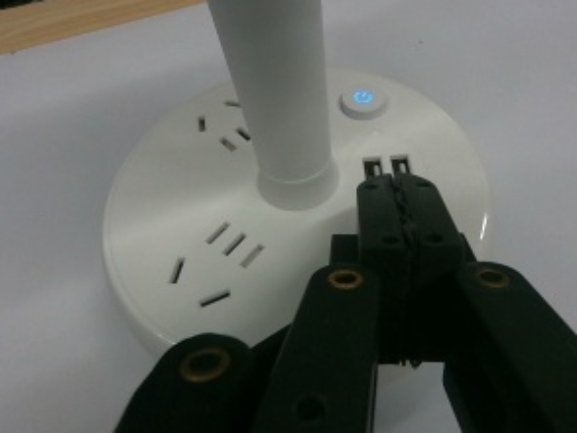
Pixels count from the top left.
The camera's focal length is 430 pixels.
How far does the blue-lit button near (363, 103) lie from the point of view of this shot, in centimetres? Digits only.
14.7
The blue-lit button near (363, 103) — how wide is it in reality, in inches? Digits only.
0.6
